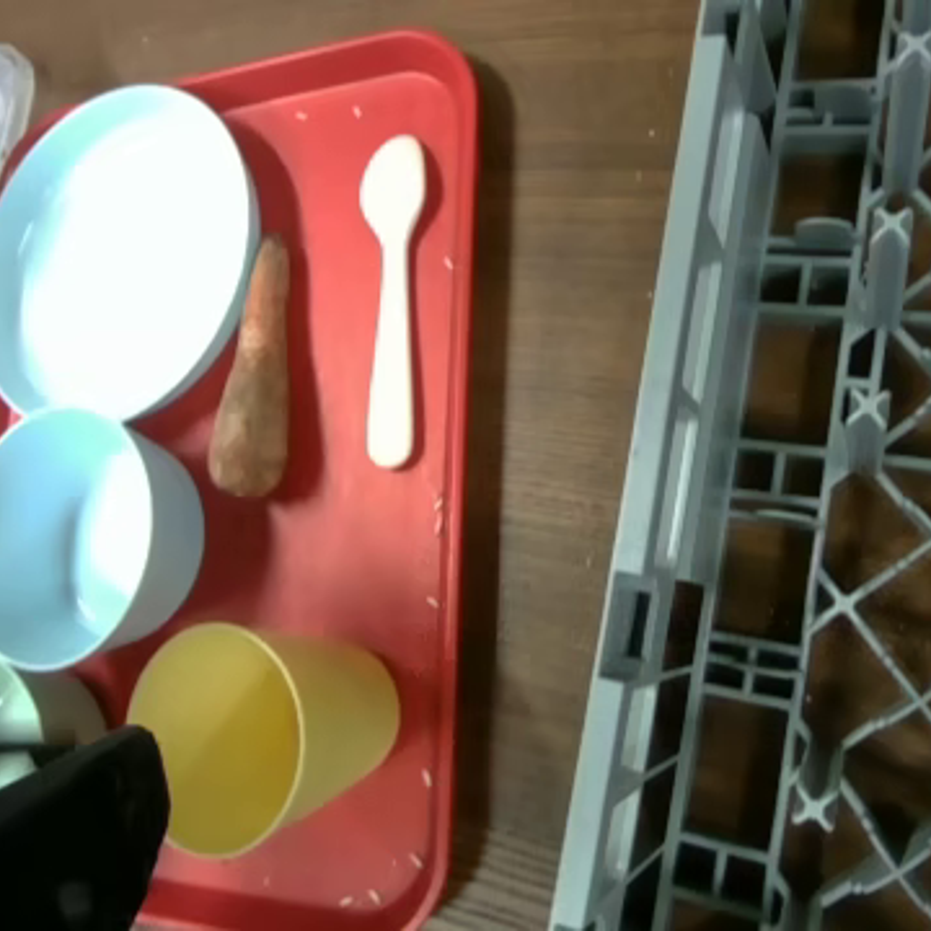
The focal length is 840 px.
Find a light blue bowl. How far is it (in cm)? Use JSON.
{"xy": [81, 534], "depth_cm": 42.3}
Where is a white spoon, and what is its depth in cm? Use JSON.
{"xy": [396, 177], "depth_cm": 39.1}
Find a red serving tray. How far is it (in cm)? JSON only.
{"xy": [332, 557], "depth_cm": 37.5}
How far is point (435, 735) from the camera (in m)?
0.345
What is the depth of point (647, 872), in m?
0.295
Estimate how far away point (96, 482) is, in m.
0.417
